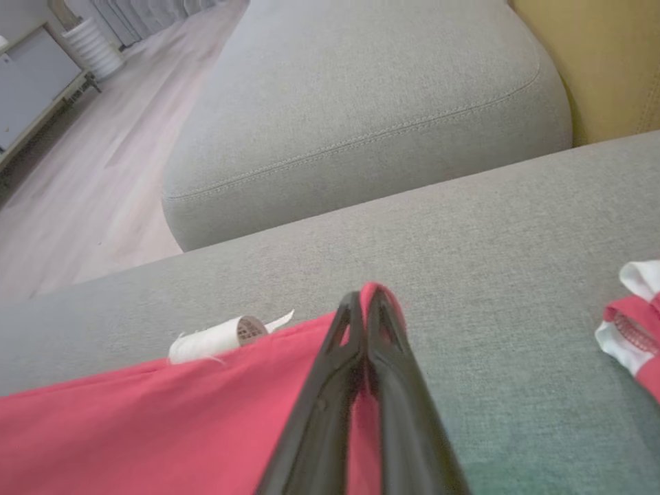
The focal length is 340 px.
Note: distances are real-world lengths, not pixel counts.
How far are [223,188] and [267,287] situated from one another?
0.251 m

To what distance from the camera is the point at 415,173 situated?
39.4 centimetres

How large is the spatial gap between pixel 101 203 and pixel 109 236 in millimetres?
289

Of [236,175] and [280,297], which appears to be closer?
[280,297]

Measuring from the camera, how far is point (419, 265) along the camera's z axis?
20.3 centimetres

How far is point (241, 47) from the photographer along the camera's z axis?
2.205 ft

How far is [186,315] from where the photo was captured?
253 millimetres

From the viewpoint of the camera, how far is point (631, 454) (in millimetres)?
108

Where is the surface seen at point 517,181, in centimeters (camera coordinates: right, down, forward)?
(13.4, -4.8, 23.4)

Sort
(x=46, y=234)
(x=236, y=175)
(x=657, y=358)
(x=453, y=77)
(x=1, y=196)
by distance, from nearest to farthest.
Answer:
(x=657, y=358), (x=453, y=77), (x=236, y=175), (x=46, y=234), (x=1, y=196)

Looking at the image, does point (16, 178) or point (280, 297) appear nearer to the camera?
point (280, 297)

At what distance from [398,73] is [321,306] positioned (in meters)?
0.324

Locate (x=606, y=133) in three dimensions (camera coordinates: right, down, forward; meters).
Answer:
(0.294, -0.123, 0.338)

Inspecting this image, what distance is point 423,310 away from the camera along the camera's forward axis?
7.10 inches

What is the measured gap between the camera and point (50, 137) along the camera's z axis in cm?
243.2

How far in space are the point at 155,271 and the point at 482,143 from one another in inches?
14.30

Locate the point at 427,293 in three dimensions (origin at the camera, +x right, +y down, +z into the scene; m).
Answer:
(0.055, 0.026, 0.187)

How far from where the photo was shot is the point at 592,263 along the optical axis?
0.161 m

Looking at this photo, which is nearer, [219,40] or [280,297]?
[280,297]

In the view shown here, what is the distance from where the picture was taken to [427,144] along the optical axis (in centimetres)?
37.8

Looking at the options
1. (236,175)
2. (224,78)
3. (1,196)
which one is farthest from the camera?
(1,196)

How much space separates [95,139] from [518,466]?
2390 millimetres

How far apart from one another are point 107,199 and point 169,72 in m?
1.238
